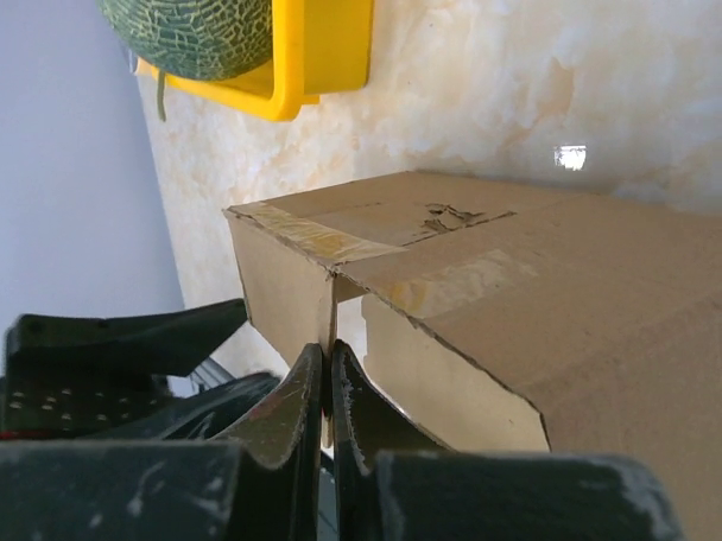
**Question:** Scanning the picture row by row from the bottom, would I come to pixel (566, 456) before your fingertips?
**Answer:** Yes.

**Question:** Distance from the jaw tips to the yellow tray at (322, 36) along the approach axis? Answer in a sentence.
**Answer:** The axial distance from the jaws to the yellow tray is 6.4 inches.

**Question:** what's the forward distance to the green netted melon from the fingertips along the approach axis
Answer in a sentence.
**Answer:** Measured along the approach axis, the fingertips are short of the green netted melon by 6.9 inches.

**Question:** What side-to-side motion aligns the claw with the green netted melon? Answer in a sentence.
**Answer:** The lateral move that lines the hand up with the green netted melon is 2.7 inches to the left.

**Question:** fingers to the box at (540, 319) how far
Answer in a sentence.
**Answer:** The distance from the fingertips to the box at (540, 319) is 2.7 inches.

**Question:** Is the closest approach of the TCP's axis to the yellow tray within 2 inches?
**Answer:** yes

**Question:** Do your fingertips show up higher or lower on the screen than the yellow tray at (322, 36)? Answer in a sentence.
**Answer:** In the image, the fingertips appear lower than the yellow tray at (322, 36).

